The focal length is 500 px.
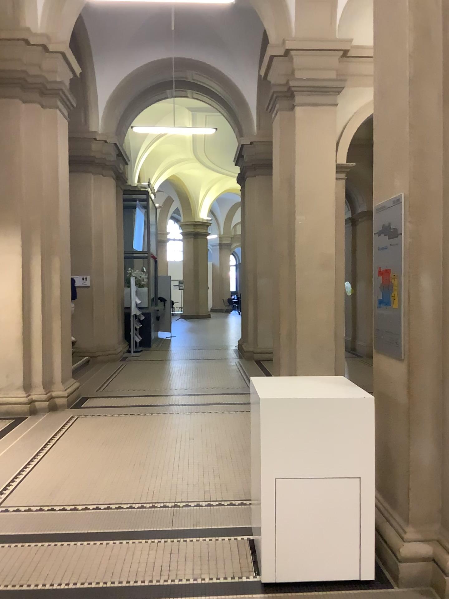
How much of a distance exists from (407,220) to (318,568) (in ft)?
6.22

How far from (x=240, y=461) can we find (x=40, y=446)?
1.91 m

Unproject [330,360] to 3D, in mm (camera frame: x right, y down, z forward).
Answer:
(680, 432, 3189)

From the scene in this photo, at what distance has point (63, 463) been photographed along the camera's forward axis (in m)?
4.32

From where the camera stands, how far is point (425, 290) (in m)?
2.56

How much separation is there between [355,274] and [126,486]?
2.39 m

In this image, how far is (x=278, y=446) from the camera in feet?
8.46

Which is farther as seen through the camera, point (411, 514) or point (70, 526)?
point (70, 526)

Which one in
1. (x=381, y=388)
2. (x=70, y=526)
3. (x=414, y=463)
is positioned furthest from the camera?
(x=70, y=526)

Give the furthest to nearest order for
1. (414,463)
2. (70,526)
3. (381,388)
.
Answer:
(70,526) → (381,388) → (414,463)

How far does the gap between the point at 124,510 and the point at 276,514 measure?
1.38m

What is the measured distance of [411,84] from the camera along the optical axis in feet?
8.86

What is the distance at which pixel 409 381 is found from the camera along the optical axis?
8.82 ft

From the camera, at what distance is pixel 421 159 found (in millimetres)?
2611

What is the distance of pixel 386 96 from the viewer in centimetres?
294

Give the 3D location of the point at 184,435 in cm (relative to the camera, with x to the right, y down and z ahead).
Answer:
(-39, 142, 497)

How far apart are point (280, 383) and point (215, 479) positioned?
64.1 inches

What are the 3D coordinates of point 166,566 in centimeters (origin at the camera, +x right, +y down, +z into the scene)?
(-32, 153, 279)

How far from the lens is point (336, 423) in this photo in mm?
2588

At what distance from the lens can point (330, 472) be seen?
259 cm

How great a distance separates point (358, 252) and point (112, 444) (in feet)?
9.77
